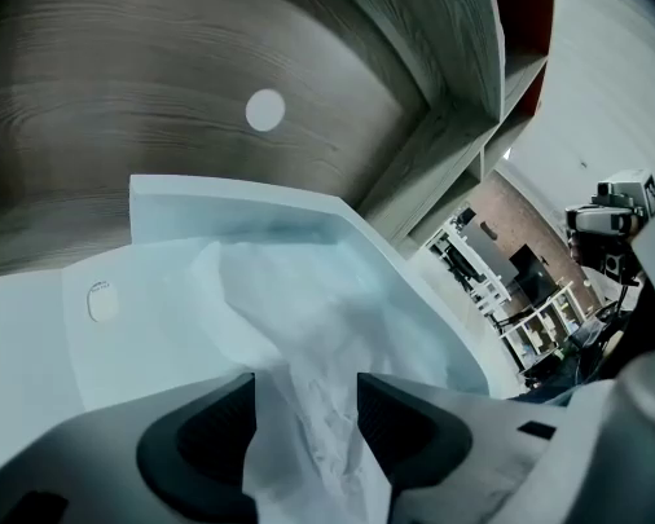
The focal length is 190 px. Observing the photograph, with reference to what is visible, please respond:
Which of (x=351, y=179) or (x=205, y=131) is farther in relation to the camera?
(x=351, y=179)

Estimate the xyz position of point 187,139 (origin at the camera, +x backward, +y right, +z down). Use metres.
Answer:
(-0.161, -0.144, -0.135)

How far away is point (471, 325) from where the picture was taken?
414mm

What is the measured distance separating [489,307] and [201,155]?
3979 millimetres

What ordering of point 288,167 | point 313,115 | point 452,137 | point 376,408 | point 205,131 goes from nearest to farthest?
point 376,408
point 205,131
point 313,115
point 288,167
point 452,137

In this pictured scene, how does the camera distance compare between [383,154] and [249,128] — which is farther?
[383,154]

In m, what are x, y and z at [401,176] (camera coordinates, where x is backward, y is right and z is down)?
(-0.395, 0.158, -0.182)

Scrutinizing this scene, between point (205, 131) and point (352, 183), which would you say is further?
point (352, 183)

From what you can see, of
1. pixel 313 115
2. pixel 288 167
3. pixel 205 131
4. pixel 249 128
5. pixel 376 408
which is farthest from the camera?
pixel 288 167

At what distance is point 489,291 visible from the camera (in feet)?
8.812

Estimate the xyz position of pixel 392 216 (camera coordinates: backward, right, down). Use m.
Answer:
(-0.418, 0.142, -0.099)

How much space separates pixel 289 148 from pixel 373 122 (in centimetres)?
15.9

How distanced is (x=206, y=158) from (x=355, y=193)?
0.308 metres

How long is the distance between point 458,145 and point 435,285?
0.306 m

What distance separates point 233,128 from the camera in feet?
0.615

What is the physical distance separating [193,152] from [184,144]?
0.54 inches

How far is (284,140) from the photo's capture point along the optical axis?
23.8 centimetres

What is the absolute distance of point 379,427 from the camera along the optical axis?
66 mm

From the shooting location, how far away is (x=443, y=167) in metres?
0.340

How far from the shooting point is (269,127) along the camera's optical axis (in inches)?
8.39

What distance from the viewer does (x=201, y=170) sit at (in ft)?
0.648

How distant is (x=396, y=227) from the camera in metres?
0.415

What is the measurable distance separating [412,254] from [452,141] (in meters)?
0.286
